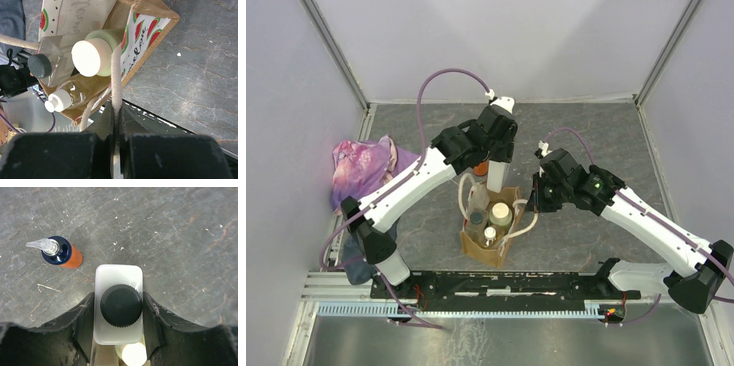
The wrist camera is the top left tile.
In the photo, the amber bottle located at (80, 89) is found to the left of the gripper.
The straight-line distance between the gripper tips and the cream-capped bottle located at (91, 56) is 2.9 inches.
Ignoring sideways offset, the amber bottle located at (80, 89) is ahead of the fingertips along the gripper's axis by 2.4 inches.
